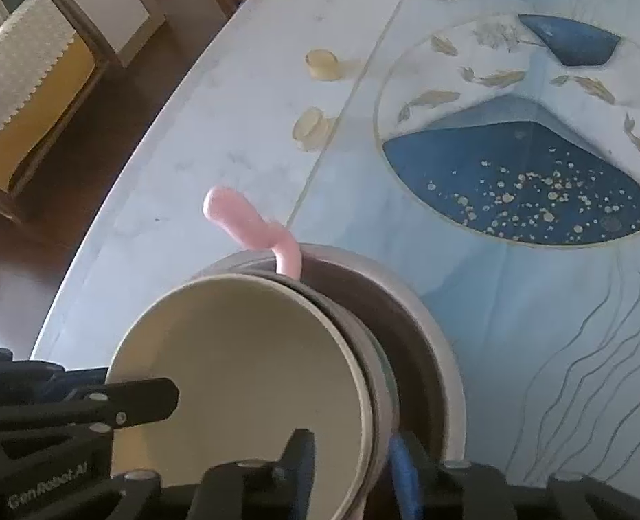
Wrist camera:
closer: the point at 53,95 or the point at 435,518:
the point at 435,518
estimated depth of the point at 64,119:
1.72 m
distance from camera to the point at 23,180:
1.63 m
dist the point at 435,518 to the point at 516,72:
0.36 m
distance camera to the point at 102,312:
0.36 m
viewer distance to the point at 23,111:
1.55 m
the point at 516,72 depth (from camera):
0.36 m
